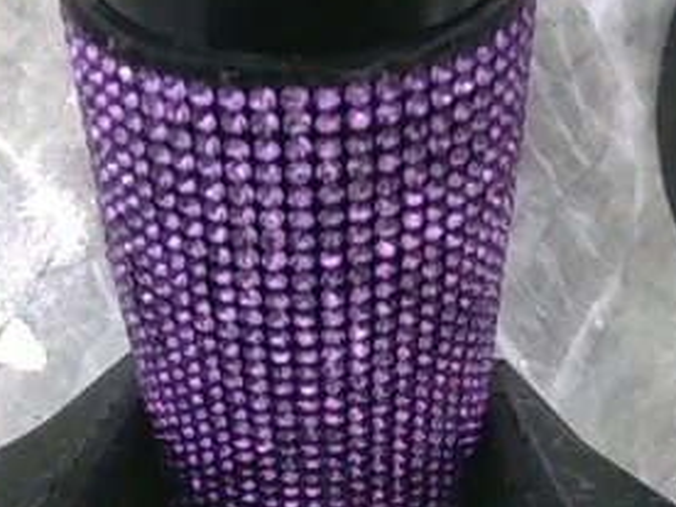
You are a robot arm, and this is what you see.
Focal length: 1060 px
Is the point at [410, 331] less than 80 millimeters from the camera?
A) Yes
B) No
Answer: B
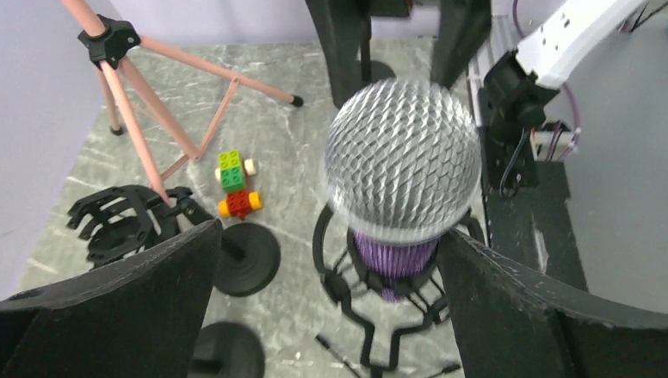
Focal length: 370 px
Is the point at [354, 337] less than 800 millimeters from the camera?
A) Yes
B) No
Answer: A
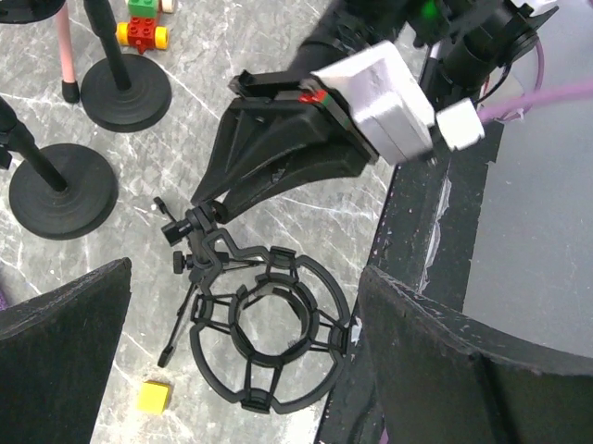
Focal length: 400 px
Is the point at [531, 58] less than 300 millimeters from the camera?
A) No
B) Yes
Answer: A
